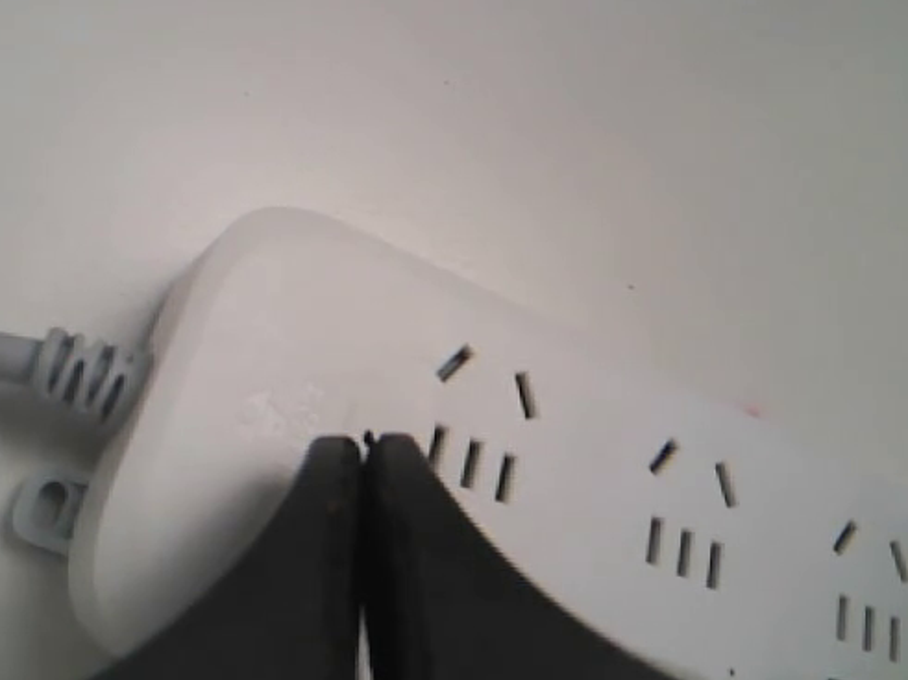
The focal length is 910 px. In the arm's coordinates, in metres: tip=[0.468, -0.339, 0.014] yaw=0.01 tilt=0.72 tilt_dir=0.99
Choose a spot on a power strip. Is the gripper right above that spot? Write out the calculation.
Power strip: at (751, 566)
Where the gripper would land: (249, 531)
Offset right in the picture ≈ 0.081 m
Offset up in the picture ≈ -0.006 m
Picture right, in the arm's axes = (cos(yaw), sin(yaw)) = (cos(0.01), sin(0.01)) = (1.000, 0.010)
Picture up, in the arm's axes = (-sin(yaw), cos(yaw)) = (-0.010, 1.000)
Move = offset right · picture right + offset up · picture up = 0.081 · (1.000, 0.010) + (-0.006) · (-0.010, 1.000) = (0.081, -0.005) m
New position = tip + move = (0.468, -0.339) + (0.081, -0.005) = (0.549, -0.344) m
Distance to move = √(0.081² + (-0.005)²) = 0.081 m
Lined up (within 0.02 m)? 0.081 ≥ 0.02, so no
